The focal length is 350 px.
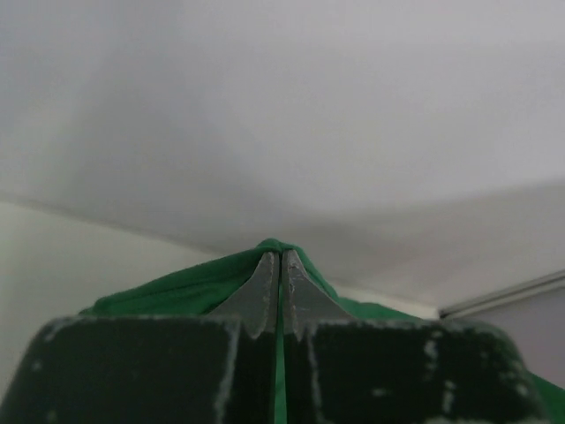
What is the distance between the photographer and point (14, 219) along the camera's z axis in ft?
1.654

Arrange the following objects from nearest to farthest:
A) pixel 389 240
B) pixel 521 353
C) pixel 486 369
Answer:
pixel 486 369
pixel 389 240
pixel 521 353

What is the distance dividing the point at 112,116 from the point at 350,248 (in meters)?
0.456

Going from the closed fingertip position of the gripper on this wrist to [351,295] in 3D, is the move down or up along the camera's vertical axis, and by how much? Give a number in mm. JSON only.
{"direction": "down", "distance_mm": 179}

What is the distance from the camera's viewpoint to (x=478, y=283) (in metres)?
0.814

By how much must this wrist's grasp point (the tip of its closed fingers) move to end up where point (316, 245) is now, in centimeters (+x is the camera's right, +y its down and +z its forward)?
(6.3, 4.8, 49.9)

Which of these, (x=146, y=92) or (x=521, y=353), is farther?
(x=521, y=353)

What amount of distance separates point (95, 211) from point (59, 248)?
0.076 meters

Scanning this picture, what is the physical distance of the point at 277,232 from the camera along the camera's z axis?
607 mm

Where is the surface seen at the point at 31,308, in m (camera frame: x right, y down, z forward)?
(-0.342, 0.135, 0.463)

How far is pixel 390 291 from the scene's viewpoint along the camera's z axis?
33.80 inches

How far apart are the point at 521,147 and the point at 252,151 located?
334 mm

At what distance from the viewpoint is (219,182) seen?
19.28 inches

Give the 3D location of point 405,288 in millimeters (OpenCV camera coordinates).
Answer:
(297, 191, 834)

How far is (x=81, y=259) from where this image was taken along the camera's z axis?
1.723 feet

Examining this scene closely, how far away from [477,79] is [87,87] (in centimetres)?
39.7

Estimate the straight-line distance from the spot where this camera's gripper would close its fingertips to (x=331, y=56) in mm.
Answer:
242

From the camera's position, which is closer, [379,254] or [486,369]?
[486,369]

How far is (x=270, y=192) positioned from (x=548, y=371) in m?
0.741

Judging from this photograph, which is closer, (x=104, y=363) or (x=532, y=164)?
(x=104, y=363)

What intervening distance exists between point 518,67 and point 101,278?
23.44 inches

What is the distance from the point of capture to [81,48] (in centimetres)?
32.0

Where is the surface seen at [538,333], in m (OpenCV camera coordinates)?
(0.581, 0.282, 0.771)

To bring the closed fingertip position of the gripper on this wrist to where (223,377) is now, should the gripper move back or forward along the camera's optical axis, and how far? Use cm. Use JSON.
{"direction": "back", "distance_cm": 11.6}

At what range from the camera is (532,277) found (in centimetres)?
78.0

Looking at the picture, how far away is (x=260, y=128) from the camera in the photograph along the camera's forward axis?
403 millimetres

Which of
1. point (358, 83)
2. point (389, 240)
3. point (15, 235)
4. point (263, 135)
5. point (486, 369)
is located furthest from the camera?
point (389, 240)
